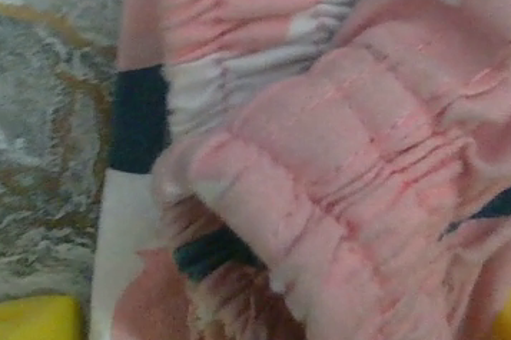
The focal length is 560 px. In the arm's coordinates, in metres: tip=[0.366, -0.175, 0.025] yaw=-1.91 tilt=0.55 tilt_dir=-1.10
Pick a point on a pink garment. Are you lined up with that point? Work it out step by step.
Pink garment: pixel (352, 172)
Spot straight below the gripper: (266, 316)
Gap right in the picture ≈ -0.001 m
Gap up in the picture ≈ 0.029 m
Picture right, in the arm's axes = (cos(yaw), sin(yaw)) = (cos(-1.91), sin(-1.91)) = (-0.333, -0.943)
Picture up, in the arm's axes = (-sin(yaw), cos(yaw)) = (0.943, -0.333)
Move = gap right · picture right + gap up · picture up = -0.001 · (-0.333, -0.943) + 0.029 · (0.943, -0.333) = (0.028, -0.009) m
New position = tip + move = (0.366, -0.175) + (0.028, -0.009) = (0.394, -0.184) m
Length of the move = √(0.028² + (-0.009)²) = 0.029 m
Lined up (within 0.02 m)? 0.029 ≥ 0.02, so no
